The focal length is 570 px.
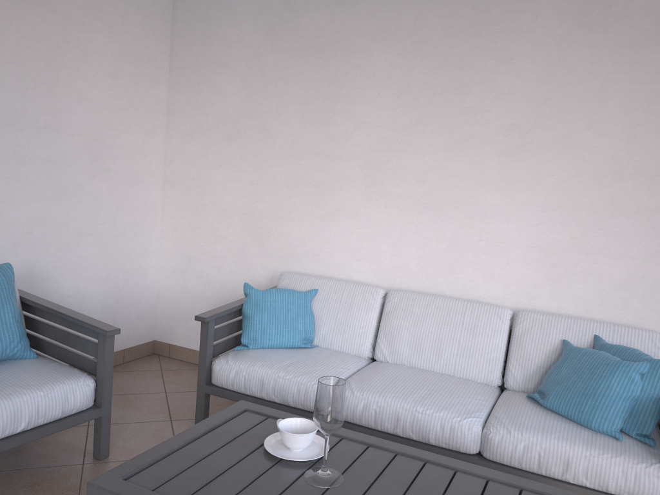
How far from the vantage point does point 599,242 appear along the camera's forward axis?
281cm

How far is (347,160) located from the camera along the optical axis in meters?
3.35

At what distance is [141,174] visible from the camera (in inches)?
147

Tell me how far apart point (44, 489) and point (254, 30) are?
2731mm

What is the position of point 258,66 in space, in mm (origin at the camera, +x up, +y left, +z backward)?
(1132, 448, -3566)

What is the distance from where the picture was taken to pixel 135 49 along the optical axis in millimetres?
3570

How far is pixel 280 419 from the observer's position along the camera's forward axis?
1.82 m

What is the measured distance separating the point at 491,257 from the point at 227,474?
193 cm

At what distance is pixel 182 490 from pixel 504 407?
4.98 feet

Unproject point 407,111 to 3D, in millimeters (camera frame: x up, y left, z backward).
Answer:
(754, -432, -3178)

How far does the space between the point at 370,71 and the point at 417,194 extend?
2.48ft

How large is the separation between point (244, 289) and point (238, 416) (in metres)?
1.17

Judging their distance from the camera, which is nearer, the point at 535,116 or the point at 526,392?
the point at 526,392

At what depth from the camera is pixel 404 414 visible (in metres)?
2.43

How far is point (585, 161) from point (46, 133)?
2.80m

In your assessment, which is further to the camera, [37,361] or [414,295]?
[414,295]

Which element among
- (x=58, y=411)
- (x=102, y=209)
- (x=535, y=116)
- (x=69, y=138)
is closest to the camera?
(x=58, y=411)

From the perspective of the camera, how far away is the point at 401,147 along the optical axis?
321 centimetres

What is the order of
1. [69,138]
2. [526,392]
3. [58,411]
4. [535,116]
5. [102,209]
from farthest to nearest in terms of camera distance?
[102,209] → [69,138] → [535,116] → [526,392] → [58,411]

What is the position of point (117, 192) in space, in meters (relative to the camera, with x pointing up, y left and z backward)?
(0.35, 1.33, -3.58)

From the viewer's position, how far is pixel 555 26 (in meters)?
2.83

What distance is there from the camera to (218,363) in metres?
2.85

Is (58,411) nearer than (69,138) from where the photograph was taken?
Yes
